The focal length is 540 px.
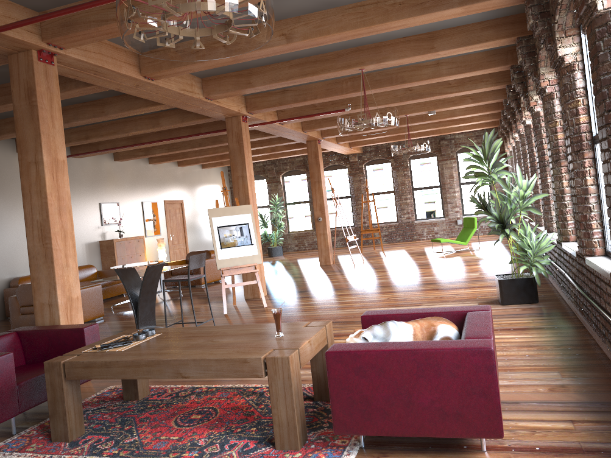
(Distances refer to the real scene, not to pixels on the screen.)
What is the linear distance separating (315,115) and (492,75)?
309cm

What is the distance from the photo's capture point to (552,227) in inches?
296

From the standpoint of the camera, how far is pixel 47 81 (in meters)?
4.96

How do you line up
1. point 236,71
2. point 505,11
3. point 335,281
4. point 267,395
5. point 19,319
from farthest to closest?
1. point 335,281
2. point 19,319
3. point 236,71
4. point 505,11
5. point 267,395

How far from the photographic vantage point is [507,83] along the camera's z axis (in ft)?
29.5

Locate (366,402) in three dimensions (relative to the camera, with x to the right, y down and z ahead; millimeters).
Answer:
(318, 902, 2856)

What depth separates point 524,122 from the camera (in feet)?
29.5

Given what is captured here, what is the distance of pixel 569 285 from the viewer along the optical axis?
6000mm

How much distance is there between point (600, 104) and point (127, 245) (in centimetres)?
1127

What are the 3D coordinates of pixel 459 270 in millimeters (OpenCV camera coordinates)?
(2794, 745, 9850)

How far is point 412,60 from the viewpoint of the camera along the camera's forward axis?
22.3ft

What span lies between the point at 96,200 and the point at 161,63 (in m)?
7.38

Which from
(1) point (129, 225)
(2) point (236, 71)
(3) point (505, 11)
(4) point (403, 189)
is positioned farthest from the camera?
(4) point (403, 189)

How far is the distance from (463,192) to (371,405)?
49.2ft

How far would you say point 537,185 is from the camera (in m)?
8.87

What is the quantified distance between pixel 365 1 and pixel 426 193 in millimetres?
12503

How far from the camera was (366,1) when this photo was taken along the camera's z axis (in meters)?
5.30

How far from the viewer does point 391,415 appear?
282 cm

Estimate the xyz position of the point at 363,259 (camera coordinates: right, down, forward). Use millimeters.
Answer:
(1492, 765, 13804)

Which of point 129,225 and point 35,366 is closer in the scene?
point 35,366

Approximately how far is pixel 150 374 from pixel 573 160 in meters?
3.96

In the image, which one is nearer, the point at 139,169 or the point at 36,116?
the point at 36,116

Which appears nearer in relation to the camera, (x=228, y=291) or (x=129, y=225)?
(x=228, y=291)
